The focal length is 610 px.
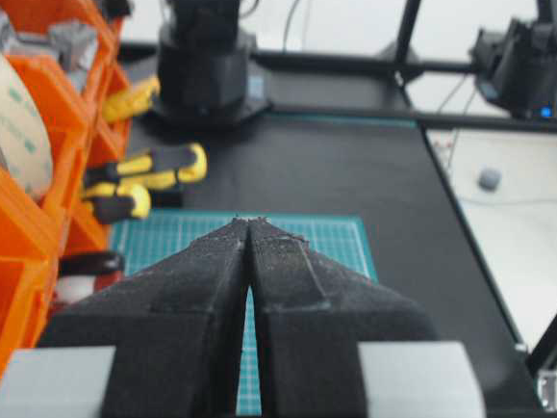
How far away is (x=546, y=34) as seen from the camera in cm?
83.7

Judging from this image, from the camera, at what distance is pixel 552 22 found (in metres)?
0.826

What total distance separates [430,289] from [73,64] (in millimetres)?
412

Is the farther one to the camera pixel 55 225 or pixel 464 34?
pixel 464 34

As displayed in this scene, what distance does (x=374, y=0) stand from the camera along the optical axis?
2.053 m

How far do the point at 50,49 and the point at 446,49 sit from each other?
201.2 cm

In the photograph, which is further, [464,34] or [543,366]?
[464,34]

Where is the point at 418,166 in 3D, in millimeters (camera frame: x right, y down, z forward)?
(181, -55, 797)

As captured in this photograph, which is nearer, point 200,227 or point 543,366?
point 543,366

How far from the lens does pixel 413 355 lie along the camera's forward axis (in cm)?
6.9

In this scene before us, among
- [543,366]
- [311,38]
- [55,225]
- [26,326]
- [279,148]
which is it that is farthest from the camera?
[311,38]

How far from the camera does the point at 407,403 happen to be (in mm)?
63

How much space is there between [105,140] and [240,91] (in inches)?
14.58

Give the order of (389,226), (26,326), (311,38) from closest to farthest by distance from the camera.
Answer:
(26,326) → (389,226) → (311,38)

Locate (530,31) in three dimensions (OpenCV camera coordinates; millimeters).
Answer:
(347, -245, 849)

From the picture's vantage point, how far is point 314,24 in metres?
2.090

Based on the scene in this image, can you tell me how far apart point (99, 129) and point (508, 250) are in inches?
62.16

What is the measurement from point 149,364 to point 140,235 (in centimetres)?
57.7

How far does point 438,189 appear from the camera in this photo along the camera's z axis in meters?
0.763

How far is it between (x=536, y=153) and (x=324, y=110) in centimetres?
165.3

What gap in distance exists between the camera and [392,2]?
2064 millimetres

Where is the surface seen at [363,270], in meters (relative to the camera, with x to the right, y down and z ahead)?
(0.087, 0.063, 0.636)

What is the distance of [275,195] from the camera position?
28.01 inches
